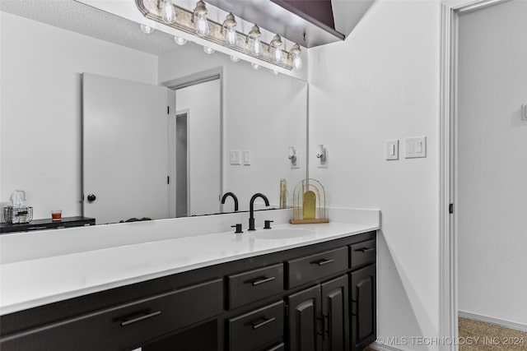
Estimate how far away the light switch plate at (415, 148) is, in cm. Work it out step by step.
Edge pixels: (415, 137), (415, 158)
Real size ≈ 12.2 cm
Size in the image = 158 − 137 = 21 px
Focal length ≈ 380 px
Depth = focal length × real size ÷ size in the image = 380 × 12.2 ÷ 21 = 220.8 cm
